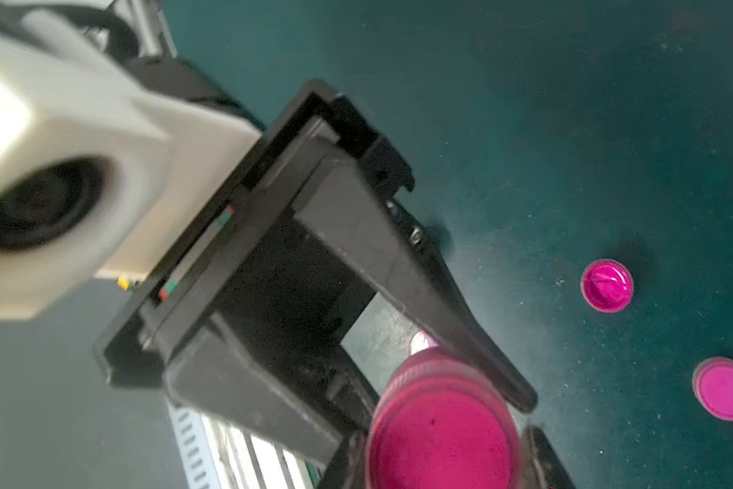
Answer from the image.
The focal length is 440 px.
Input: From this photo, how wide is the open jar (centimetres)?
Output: 3.4 cm
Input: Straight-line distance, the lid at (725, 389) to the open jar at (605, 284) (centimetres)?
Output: 9.1 cm
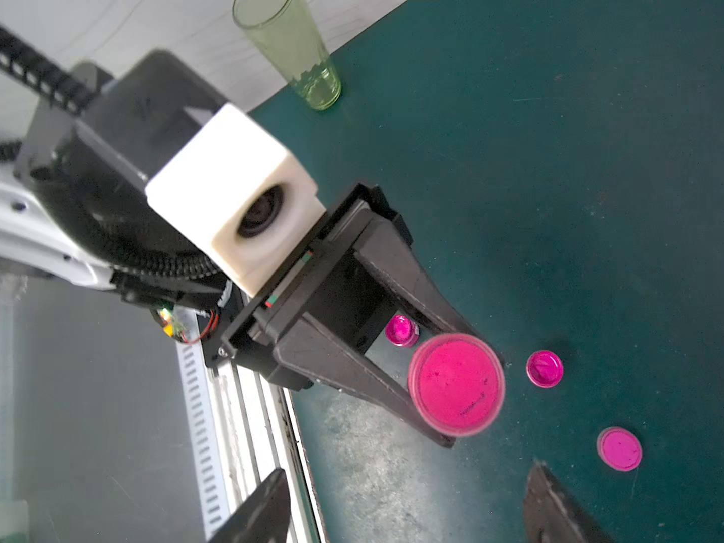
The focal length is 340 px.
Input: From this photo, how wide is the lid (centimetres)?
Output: 3.3 cm
